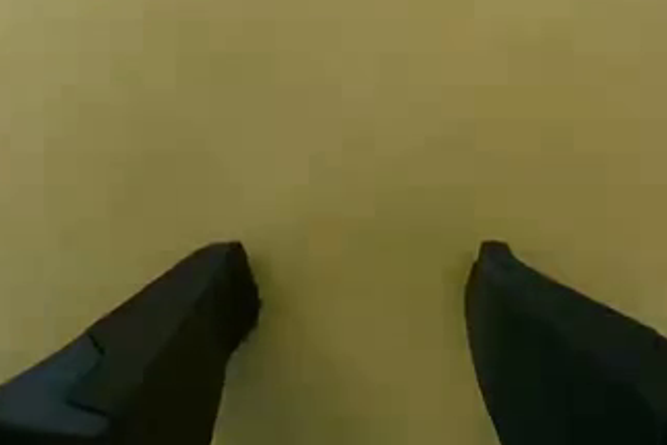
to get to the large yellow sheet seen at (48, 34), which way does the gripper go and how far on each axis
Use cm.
left: 4.8 centimetres, up: 3.9 centimetres, forward: 1.2 centimetres
